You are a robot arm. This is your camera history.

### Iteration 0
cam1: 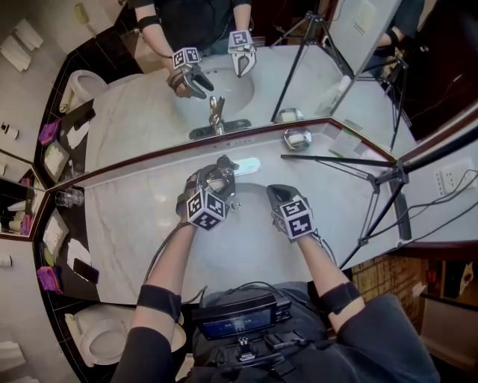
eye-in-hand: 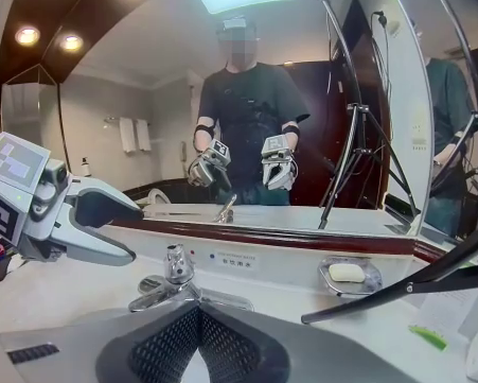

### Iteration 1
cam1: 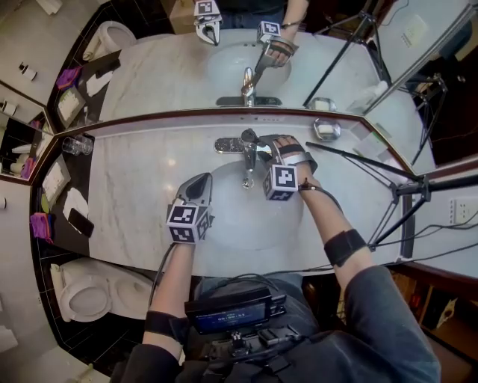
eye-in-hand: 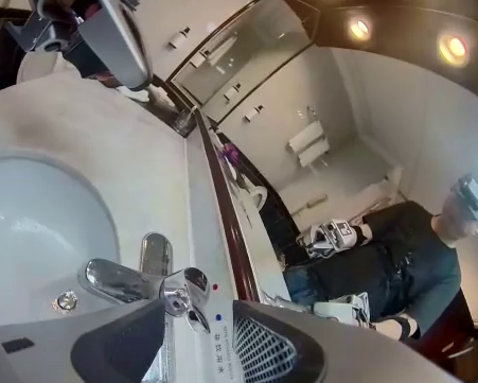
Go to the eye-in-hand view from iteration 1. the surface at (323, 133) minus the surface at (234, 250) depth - 1328 millimetres
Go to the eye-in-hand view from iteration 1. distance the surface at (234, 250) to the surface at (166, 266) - 128 millimetres
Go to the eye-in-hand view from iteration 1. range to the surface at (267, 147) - 1614 millimetres
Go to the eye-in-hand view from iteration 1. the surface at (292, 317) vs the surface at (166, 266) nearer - the surface at (292, 317)
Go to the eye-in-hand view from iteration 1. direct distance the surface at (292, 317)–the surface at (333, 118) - 1945 millimetres
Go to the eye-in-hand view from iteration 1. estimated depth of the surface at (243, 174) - 1680 millimetres
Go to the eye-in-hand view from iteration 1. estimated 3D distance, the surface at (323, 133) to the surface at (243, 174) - 930 millimetres
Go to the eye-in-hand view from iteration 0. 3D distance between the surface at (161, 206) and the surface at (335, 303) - 1071 millimetres
